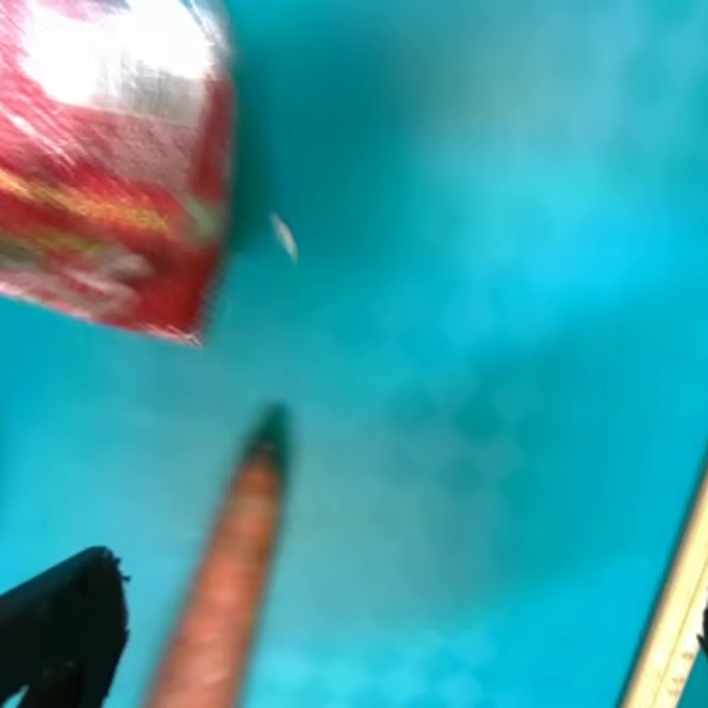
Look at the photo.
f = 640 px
[request] What is the depth gap between the gripper fingertips and the wrapper, along the approach direction only?
1. 3 cm
2. 7 cm
[reply] 2.
[request] How much should the hand move in the plane normal to the approach direction to point right at the wrapper?
1. right by 8 cm, then up by 6 cm
2. left by 8 cm, then down by 6 cm
3. left by 8 cm, then up by 6 cm
4. right by 8 cm, then down by 6 cm
[reply] 3.
